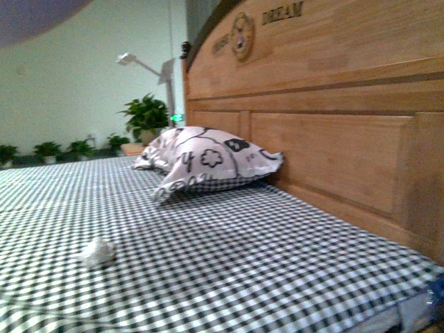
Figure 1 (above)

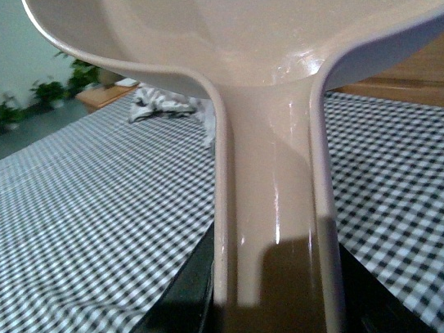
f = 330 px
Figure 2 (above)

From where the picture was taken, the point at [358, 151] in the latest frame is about 632 millimeters away.
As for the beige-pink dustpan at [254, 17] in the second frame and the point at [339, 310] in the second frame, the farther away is the beige-pink dustpan at [254, 17] in the second frame.
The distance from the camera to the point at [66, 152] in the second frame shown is 1128 millimeters.
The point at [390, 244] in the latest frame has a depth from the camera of 434 millimeters.
